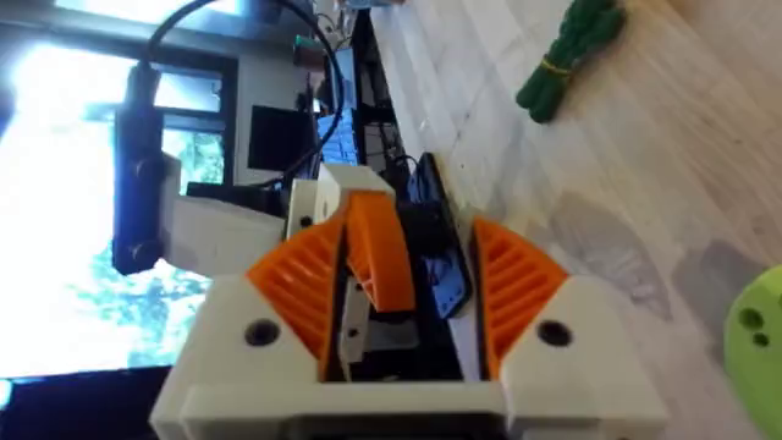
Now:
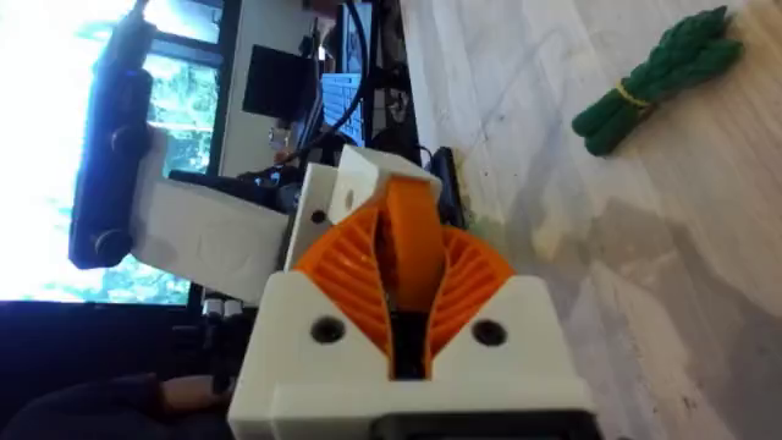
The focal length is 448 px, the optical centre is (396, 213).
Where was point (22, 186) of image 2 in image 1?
[46, 268]
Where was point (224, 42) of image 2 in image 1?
[225, 110]
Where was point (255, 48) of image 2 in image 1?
[254, 108]
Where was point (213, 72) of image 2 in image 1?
[217, 140]
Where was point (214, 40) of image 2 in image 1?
[216, 109]
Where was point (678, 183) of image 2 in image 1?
[602, 129]
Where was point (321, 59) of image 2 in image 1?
[317, 111]
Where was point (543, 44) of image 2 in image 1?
[491, 47]
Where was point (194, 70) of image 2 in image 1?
[199, 143]
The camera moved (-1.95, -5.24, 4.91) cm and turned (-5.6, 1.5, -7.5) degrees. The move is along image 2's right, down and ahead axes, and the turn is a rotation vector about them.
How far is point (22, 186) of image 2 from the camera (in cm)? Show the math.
In image 1: (46, 268)
Lens distortion: small
Without the rotation = (46, 268) rotated by (5.6, -1.5, 7.5) degrees = (26, 177)
Parallax in y = 177 − 186 = -9 px, too small to triangulate
Depth by eye ≈ 243.3 cm
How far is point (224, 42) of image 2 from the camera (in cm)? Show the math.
In image 1: (225, 110)
Lens distortion: small
Without the rotation = (225, 110) rotated by (5.6, -1.5, 7.5) degrees = (224, 38)
Parallax in y = 38 − 42 = -4 px, too small to triangulate
Depth by eye ≈ 307.0 cm
